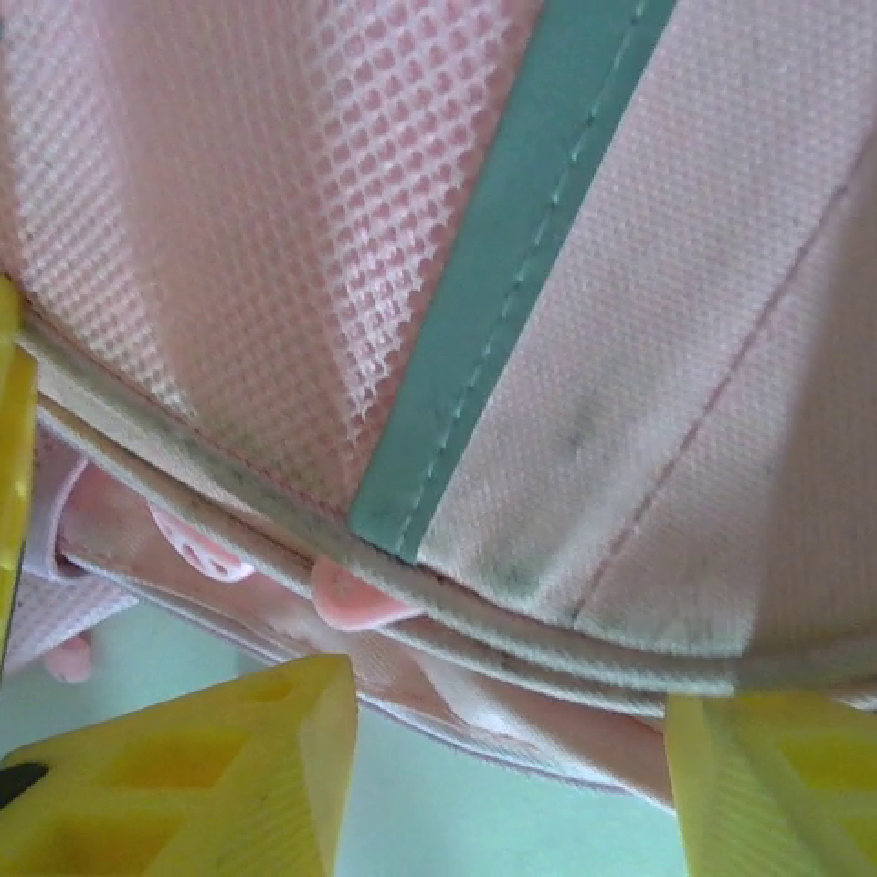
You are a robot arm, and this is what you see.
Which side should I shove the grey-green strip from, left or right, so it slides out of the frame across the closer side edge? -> left
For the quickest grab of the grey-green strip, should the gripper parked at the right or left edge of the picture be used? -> right
